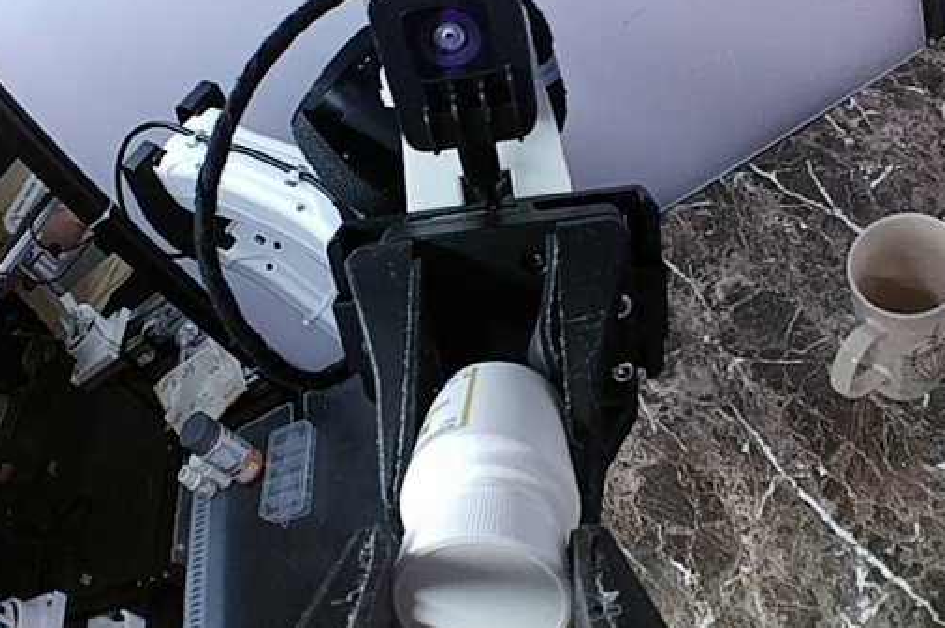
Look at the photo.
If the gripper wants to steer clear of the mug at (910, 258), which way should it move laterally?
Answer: Left
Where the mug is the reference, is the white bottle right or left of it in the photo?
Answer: Left
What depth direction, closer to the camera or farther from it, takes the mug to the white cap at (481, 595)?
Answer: Closer
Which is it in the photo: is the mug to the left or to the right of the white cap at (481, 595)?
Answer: Right
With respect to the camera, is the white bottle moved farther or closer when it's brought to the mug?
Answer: Farther
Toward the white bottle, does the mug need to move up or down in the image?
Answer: Down
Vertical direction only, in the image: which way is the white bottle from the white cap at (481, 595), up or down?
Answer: Up
